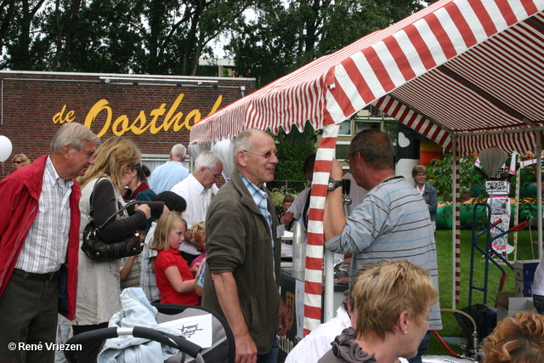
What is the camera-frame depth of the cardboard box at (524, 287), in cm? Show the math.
Edge pixels: (514, 288), (531, 288)
Physical size across the line of sight ~ 16.5 cm
Apparent size = 531 - 514 = 17 px
Focal length ~ 550 px
Depth = focal length * physical size / apparent size = 550 * 16.5 / 17 = 533.8 cm
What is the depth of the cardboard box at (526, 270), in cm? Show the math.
Edge pixels: (514, 264), (538, 264)
Physical size across the line of sight ~ 24.0 cm
Apparent size = 538 - 514 = 24 px
Depth = focal length * physical size / apparent size = 550 * 24.0 / 24 = 550.0 cm
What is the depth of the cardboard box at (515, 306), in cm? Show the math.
Edge pixels: (496, 309), (535, 309)
Physical size across the line of sight ~ 33.1 cm
Apparent size = 535 - 496 = 39 px
Depth = focal length * physical size / apparent size = 550 * 33.1 / 39 = 466.8 cm
